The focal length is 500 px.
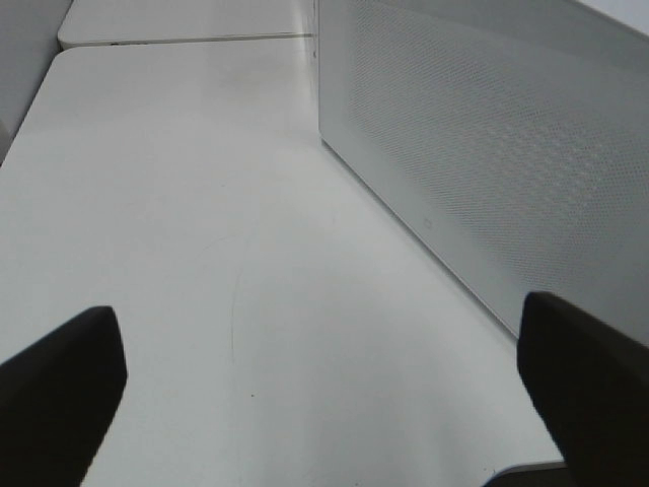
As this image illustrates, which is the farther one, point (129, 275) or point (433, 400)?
point (129, 275)

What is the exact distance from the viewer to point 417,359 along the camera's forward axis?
38.2cm

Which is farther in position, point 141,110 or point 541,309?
point 141,110

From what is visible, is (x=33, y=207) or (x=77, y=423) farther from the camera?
(x=33, y=207)

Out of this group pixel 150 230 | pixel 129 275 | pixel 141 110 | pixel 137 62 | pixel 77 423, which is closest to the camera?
pixel 77 423

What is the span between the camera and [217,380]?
374mm

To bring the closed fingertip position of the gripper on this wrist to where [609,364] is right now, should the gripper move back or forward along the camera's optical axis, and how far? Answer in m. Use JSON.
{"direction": "back", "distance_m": 0.032}

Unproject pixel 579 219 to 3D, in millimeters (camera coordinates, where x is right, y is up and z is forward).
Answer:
(145, 1, 285)

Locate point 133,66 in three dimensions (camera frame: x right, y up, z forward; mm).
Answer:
(-247, 202, 659)

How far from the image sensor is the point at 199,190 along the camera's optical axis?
50.6cm

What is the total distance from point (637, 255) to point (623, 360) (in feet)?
0.677

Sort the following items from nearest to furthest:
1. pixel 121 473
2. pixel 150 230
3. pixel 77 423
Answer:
pixel 77 423
pixel 121 473
pixel 150 230

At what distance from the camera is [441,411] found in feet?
1.169

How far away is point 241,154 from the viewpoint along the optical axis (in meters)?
0.540

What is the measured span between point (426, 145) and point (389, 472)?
23.2 cm

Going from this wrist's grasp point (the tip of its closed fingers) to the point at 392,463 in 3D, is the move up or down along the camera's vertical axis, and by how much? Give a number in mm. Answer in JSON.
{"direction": "down", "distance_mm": 128}

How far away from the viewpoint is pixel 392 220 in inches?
18.69

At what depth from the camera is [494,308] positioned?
39.9cm

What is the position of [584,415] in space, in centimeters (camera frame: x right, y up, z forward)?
(5.0, -3.7, 9.7)

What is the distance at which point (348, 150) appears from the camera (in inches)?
19.85

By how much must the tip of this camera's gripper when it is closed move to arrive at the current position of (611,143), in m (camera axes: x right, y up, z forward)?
(0.142, 0.070, 0.128)

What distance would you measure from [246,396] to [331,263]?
134mm

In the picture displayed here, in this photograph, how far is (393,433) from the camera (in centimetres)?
34.6

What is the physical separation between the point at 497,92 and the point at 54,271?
1.271 ft

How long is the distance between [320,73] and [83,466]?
0.434 meters

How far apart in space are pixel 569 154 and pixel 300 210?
10.39 inches

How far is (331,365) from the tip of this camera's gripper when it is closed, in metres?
0.270
